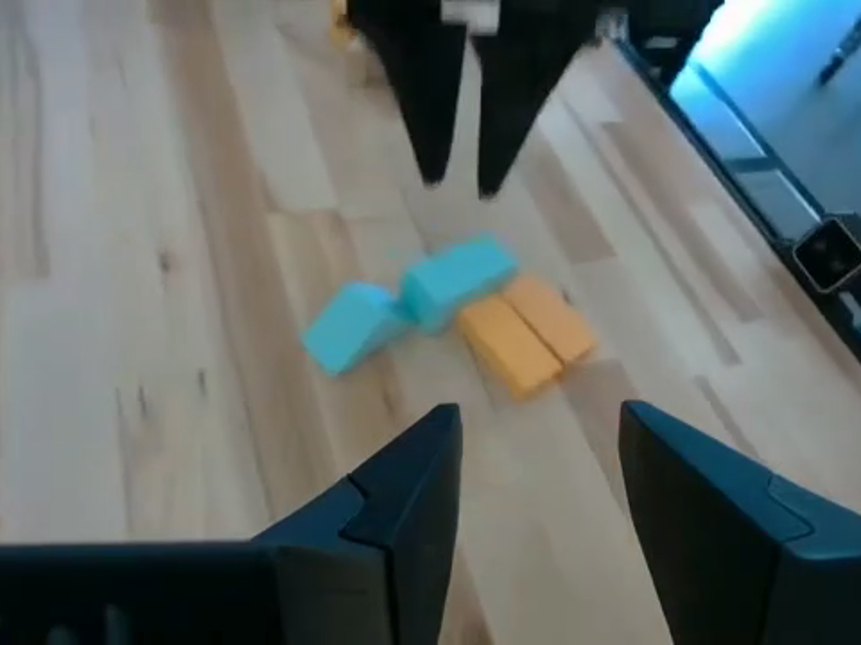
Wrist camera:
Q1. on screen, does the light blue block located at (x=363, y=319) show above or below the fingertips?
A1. Above

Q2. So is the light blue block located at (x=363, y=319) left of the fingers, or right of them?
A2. Left

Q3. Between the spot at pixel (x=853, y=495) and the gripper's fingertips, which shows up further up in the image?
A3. The gripper's fingertips

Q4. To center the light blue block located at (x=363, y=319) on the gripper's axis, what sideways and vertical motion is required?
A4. 0.074 metres left / 0.042 metres down

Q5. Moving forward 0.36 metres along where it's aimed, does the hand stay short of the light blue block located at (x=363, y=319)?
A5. No

